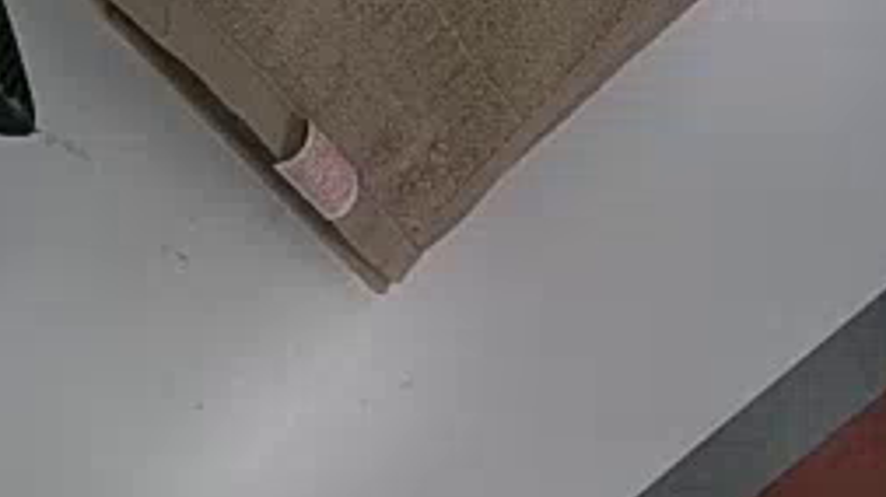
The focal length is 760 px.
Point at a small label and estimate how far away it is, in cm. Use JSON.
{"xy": [323, 173], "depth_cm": 22.7}
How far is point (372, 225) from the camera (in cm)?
25.2
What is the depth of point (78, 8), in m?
0.213
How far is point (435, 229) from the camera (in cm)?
26.5
